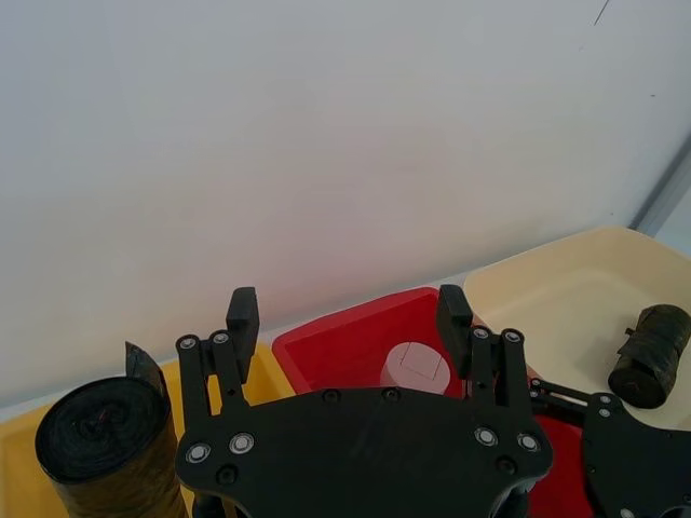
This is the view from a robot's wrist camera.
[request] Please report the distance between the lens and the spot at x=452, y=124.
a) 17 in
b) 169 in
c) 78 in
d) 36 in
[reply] a)
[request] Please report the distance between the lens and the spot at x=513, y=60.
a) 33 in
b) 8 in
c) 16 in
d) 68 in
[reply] c)
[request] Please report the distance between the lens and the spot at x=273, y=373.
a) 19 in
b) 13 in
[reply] b)
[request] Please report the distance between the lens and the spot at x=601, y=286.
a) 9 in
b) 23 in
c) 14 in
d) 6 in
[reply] b)
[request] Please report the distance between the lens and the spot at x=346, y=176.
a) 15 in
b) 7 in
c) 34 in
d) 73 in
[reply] a)
